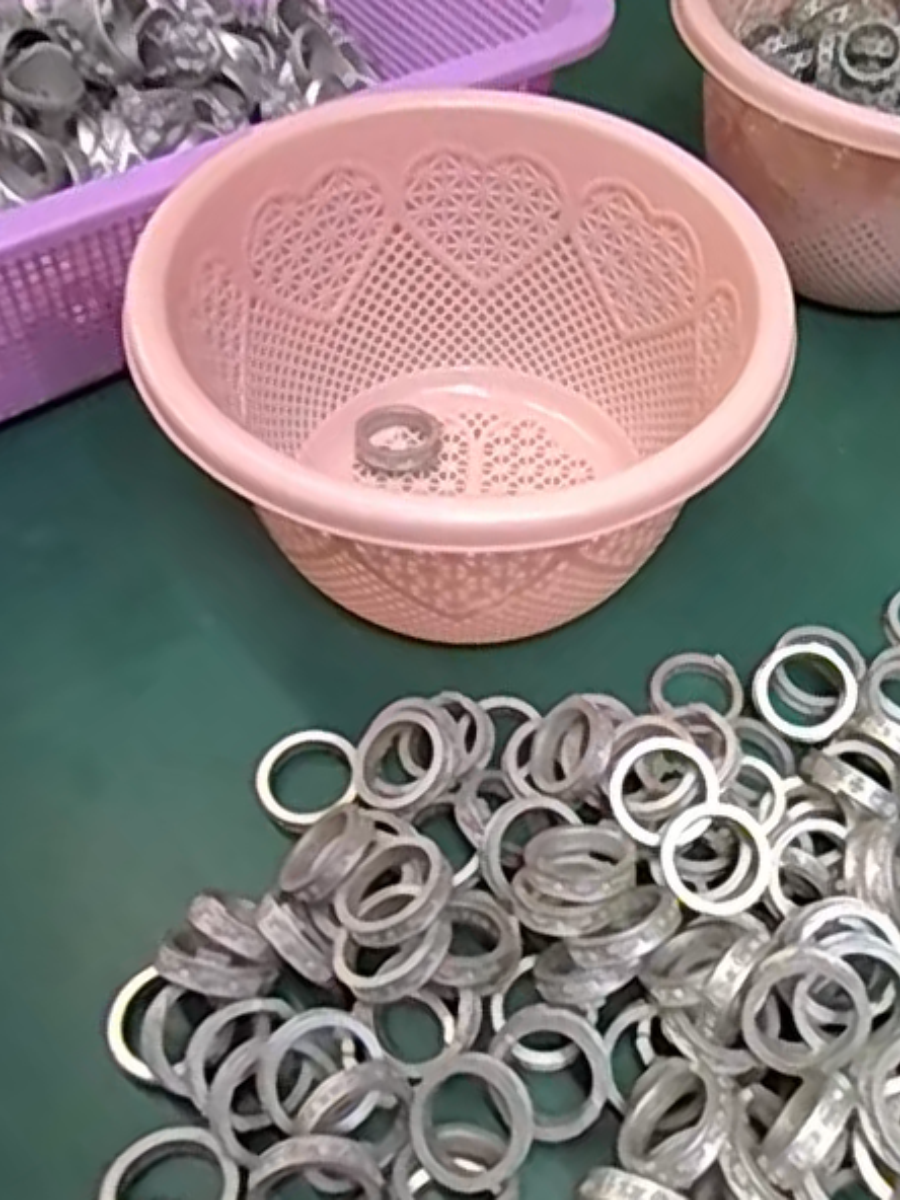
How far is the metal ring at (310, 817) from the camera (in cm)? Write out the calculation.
Edges: (252, 780), (357, 780)
Actual span: about 2.6 cm
Span in the image = 357 - 252 = 105 px
Focal length: about 1140 px
Depth = focal length * actual span / span in the image = 1140 * 2.6 / 105 = 28.2 cm
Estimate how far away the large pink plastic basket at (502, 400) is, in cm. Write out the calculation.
Edges: (122, 342), (798, 342)
Actual span: about 17.8 cm
Span in the image = 798 - 122 = 676 px
Depth = focal length * actual span / span in the image = 1140 * 17.8 / 676 = 30.0 cm
